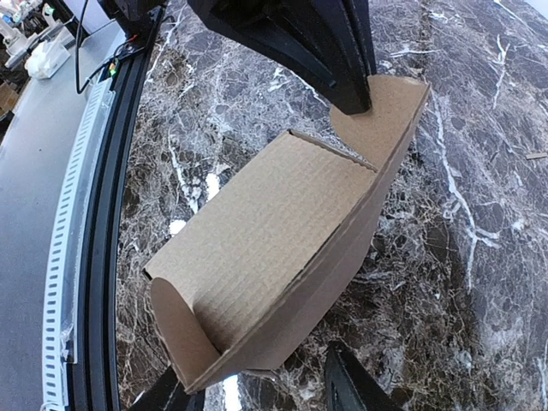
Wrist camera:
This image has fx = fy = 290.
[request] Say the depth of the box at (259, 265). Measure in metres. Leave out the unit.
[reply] 0.115
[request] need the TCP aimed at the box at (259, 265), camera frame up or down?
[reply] up
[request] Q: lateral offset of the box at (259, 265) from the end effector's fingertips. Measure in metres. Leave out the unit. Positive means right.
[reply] -0.003
